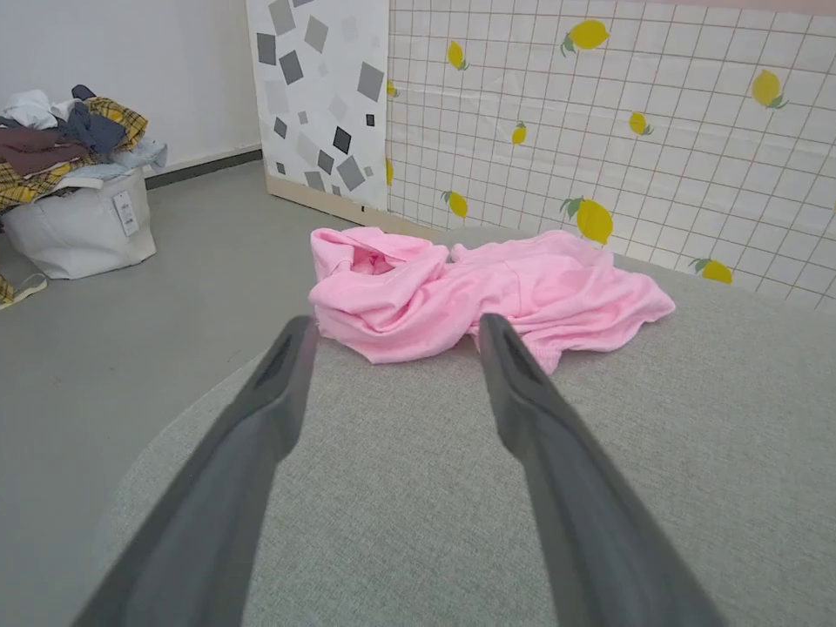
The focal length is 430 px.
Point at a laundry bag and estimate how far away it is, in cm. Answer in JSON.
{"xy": [78, 233], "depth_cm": 109.9}
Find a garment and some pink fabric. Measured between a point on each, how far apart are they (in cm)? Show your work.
Garment: at (31, 149), depth ≈ 93.9 cm
Pink fabric: at (400, 301), depth ≈ 31.6 cm
Offset in the image plane ≈ 85.8 cm
Depth offset = 93.9 - 31.6 = 62.3 cm
Total distance = √(offset in the image plane² + depth offset²) = √(85.8² + 62.3²) = 106.0 cm
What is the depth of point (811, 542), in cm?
20.6
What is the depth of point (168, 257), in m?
1.311
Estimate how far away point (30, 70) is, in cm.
126.8
